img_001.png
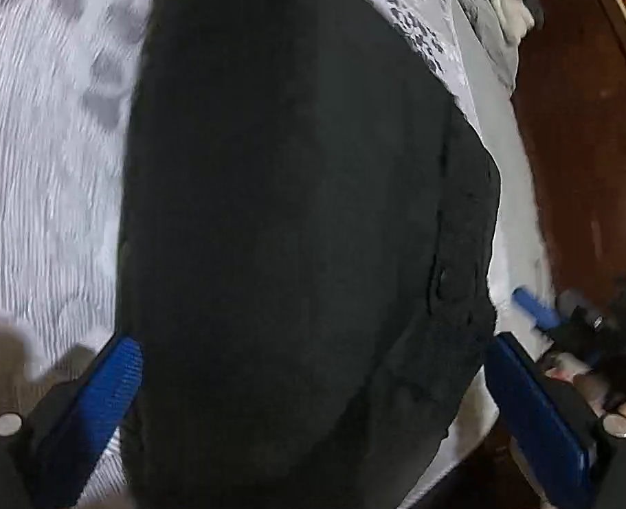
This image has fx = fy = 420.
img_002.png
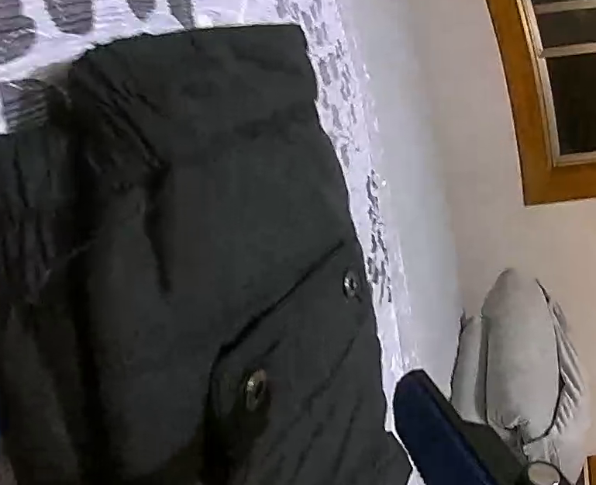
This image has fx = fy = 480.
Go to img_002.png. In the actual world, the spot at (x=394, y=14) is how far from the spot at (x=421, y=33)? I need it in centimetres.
I'd say 72.6 cm.
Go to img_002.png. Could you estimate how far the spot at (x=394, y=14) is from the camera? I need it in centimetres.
113.5 cm, roughly.
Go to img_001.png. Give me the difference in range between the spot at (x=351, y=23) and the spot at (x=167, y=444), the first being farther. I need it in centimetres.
It's 2.1 cm deeper.
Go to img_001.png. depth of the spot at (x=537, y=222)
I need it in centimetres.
Its depth is about 113.2 cm.
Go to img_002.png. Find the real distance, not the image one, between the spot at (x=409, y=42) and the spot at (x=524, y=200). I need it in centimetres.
My estimate is 104.4 cm.
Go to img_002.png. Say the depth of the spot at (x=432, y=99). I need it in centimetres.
Estimated at 187.4 cm.
